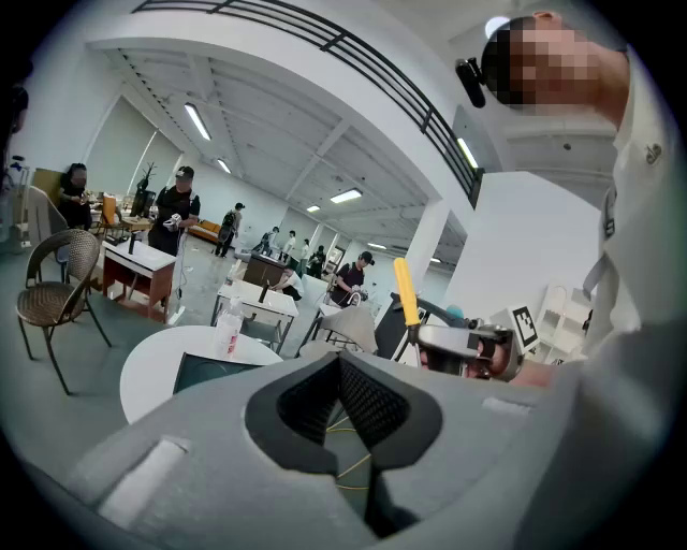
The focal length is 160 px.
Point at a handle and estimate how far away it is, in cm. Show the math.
Pixel: (409, 301)
Edges: (399, 257), (414, 325)
Span in pixels = sqrt((414 - 399)^2 + (325 - 257)^2) = 70 px
True span: about 9.1 cm
Distance = focal length * true span / span in pixels = 160 * 9.1 / 70 = 20.8 cm
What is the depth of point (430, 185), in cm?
178.3
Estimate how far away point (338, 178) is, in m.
3.135
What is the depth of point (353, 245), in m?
4.666
